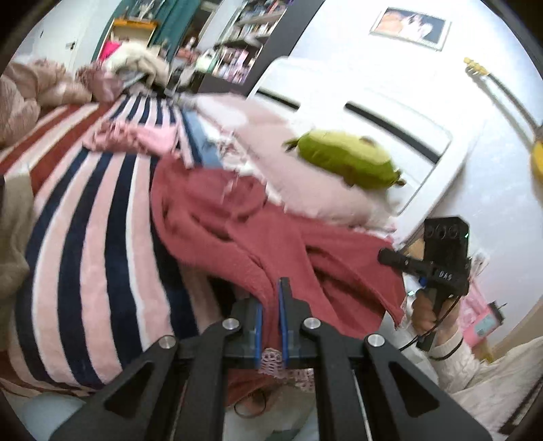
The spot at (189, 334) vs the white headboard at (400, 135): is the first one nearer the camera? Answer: Yes
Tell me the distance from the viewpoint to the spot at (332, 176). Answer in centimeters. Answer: 62.2
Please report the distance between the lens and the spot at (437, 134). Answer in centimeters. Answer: 56.1
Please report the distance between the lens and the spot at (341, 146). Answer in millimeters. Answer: 602
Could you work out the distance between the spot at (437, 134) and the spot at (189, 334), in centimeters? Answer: 97.3
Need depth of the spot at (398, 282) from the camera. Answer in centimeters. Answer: 21.0
